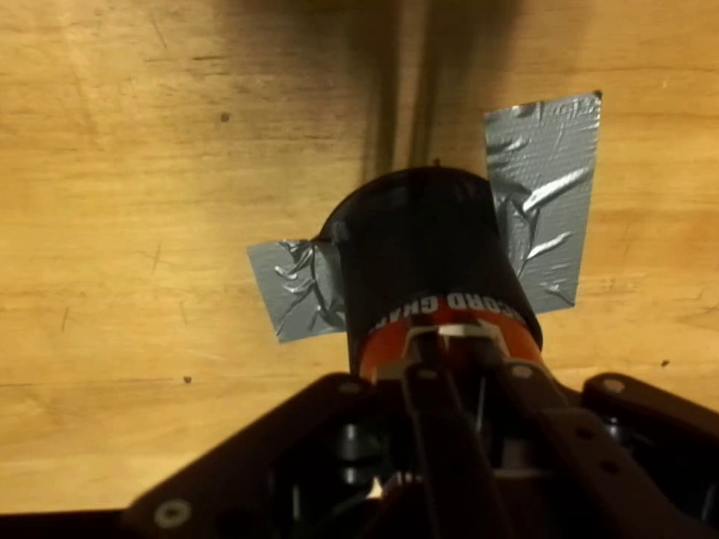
Question: Could you estimate how far the surface at (586, 72) is from the camera (mm)?
Answer: 227 mm.

Question: Figure out whether the surface at (641, 494) or the surface at (583, 251) is nearer the camera.
Answer: The surface at (641, 494).

Question: How far is the surface at (186, 222) from me, looking through this camera (mm)?
Answer: 256 mm.

Question: The surface at (604, 59) and the surface at (648, 287): which of them is farther from the lens?
Answer: The surface at (648, 287).

Question: Can you tell how far the surface at (19, 58) is from the camera (mm)?
Answer: 204 mm.

Question: How far apart, point to point, are the surface at (19, 58) and the surface at (641, 494) (mm)?
Answer: 238 mm.

Question: Estimate the true distance between the surface at (583, 251) and the surface at (586, 72). I need it in mm.
Answer: 96 mm.

